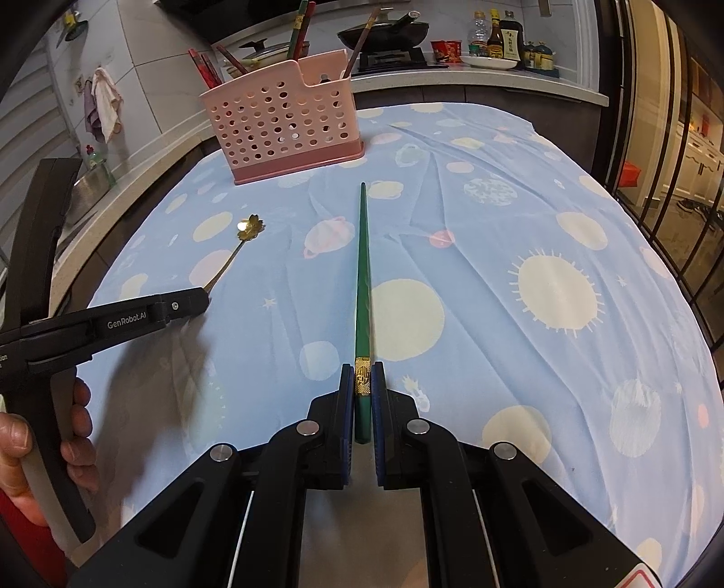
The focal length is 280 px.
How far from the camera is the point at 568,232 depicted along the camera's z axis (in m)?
0.18

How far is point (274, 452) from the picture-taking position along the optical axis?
0.06 metres

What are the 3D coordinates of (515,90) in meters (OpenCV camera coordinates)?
(0.420, -0.594, 0.521)

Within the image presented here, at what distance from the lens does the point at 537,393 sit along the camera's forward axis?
11.5 centimetres

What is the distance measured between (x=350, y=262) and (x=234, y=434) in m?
0.13

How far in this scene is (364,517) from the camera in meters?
0.10

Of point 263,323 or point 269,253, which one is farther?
point 269,253

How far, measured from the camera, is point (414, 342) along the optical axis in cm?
14.7

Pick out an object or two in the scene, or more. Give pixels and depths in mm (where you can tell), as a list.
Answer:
- green chopstick [363,281]: 170 mm
- cloth [106,106]
- pink holder [289,121]: 270 mm
- pan [385,32]

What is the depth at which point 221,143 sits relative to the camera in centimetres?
29.0

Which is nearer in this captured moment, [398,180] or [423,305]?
[423,305]

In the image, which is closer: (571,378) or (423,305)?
(571,378)

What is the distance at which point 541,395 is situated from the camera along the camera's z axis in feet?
0.37

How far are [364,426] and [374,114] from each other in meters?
0.51

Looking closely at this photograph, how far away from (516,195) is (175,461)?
1.086 ft

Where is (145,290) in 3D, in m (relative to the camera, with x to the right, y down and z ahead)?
(-0.226, -0.014, 0.227)

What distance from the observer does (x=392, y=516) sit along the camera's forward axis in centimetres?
9.4

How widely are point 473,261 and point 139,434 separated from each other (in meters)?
0.26
